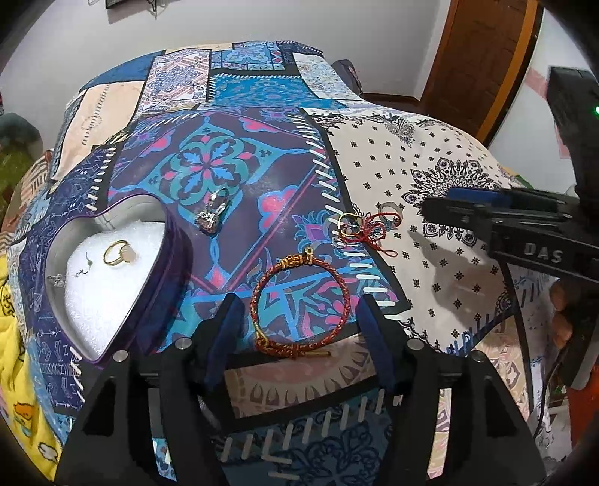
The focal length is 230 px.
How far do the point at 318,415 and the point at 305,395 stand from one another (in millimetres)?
13

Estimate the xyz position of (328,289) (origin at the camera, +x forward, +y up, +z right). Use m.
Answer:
(0.136, -0.029, 0.017)

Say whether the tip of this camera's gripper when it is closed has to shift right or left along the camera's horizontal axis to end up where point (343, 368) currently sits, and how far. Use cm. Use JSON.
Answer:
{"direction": "right", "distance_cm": 2.3}

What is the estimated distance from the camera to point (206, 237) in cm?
14.0

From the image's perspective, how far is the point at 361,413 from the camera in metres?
0.091

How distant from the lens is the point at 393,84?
4.978ft

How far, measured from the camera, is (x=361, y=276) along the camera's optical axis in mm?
142

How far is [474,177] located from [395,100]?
2.033 metres

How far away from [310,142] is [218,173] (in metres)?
0.081

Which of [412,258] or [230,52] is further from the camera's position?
[230,52]

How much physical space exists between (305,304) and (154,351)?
3.58 inches

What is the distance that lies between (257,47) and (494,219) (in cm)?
68.8

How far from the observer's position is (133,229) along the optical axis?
0.369ft

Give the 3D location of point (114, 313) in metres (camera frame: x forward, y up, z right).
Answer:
(0.078, -0.034, -0.088)

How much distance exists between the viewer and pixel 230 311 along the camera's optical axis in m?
0.097

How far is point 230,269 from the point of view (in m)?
0.131

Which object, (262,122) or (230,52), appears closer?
(262,122)

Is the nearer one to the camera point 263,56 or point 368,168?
point 368,168

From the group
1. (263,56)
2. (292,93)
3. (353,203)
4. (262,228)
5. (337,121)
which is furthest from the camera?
(263,56)

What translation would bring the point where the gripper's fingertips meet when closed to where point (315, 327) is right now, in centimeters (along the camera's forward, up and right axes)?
(-1.0, -1.3, 0.8)

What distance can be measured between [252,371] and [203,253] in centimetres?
7.6

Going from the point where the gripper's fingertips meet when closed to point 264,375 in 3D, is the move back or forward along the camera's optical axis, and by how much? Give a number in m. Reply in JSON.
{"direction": "back", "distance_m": 0.030}

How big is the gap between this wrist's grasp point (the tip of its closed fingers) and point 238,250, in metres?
0.049

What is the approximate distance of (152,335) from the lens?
0.092 m

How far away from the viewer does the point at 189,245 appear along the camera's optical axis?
5.31 inches

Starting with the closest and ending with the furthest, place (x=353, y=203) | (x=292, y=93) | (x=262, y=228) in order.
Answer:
(x=262, y=228) < (x=353, y=203) < (x=292, y=93)

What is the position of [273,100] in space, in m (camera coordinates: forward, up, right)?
(0.372, 0.263, -0.050)
